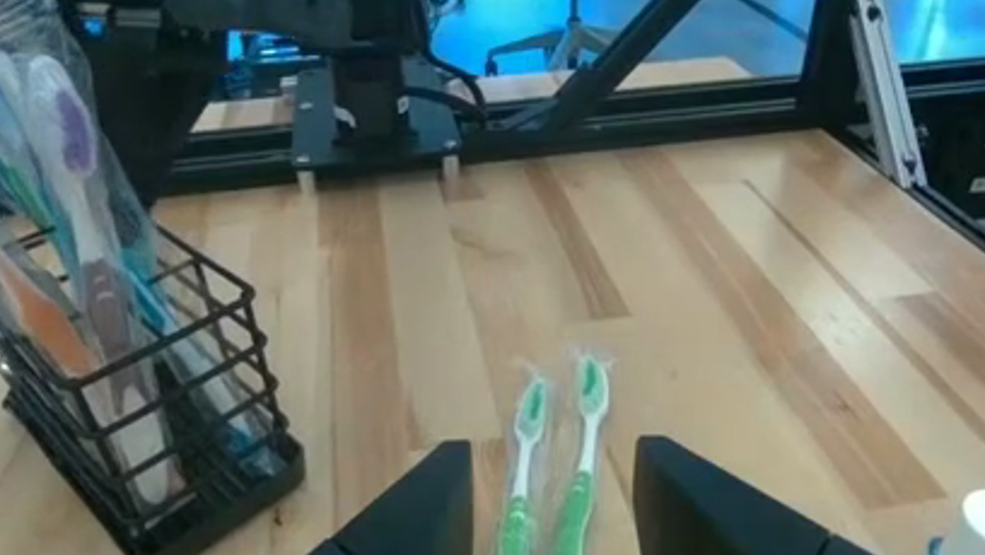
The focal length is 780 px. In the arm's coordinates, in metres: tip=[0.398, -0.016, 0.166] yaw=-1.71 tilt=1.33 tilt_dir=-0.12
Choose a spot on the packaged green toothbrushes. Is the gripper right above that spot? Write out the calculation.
Packaged green toothbrushes: at (515, 539)
Spot straight below the gripper: below the image
Error right in the image ≈ -0.011 m
Error up in the image ≈ 0.127 m
Image right, in the arm's axes = (cos(yaw), sin(yaw)) = (cos(-1.71), sin(-1.71)) = (-0.139, -0.990)
Image up, in the arm's axes = (-sin(yaw), cos(yaw)) = (0.990, -0.139)
Move = error right × image right + error up × image up = -0.011 × (-0.139, -0.990) + 0.127 × (0.990, -0.139) = (0.127, -0.007) m
Goal = tip + move = (0.398, -0.016) + (0.127, -0.007) = (0.525, -0.023) m
Length of the move = √(0.127² + (-0.007)²) = 0.127 m
Lined up (within 0.02 m)? 0.127 ≥ 0.02, so no
